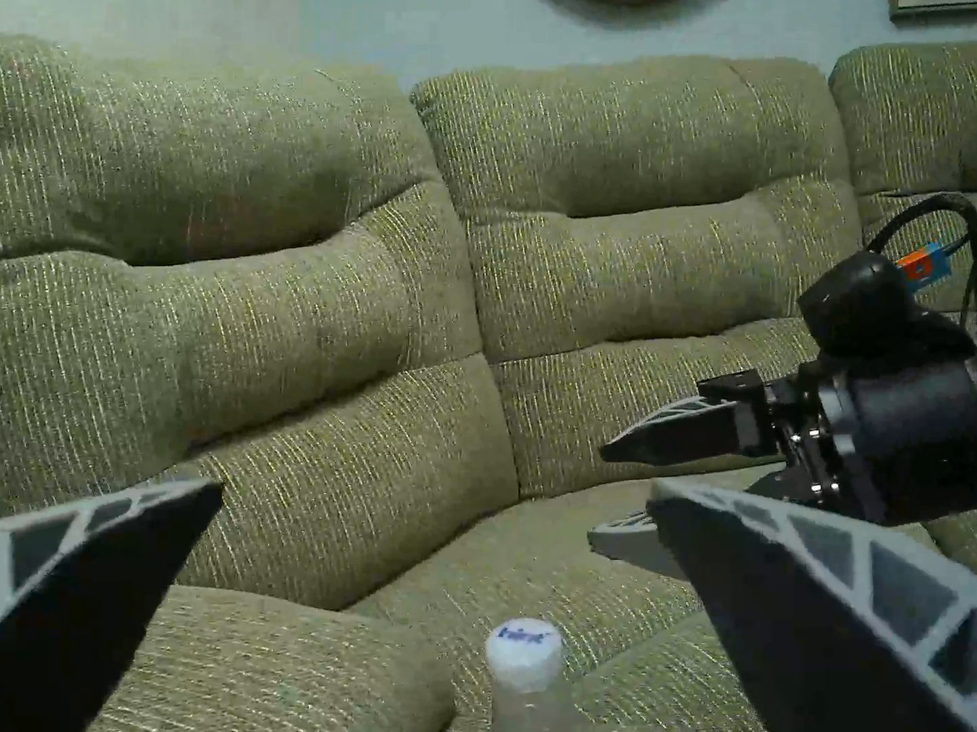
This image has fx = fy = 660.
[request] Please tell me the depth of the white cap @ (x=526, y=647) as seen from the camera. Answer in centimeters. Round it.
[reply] approx. 28 cm
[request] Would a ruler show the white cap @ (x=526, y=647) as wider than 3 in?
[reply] no
